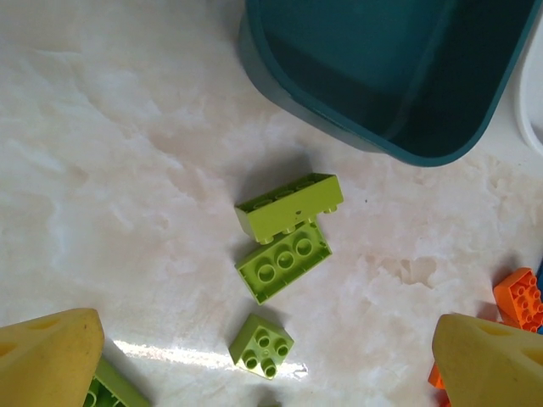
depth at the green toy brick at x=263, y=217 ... 20.1 cm
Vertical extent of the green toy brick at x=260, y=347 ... 2.4 cm
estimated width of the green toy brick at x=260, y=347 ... 3.6 cm
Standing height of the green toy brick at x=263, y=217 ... 3.2 cm
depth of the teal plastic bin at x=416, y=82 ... 25.3 cm
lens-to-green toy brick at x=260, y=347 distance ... 22.0 cm
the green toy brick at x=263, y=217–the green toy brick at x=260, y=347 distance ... 8.9 cm
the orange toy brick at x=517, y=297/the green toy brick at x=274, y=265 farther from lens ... the orange toy brick
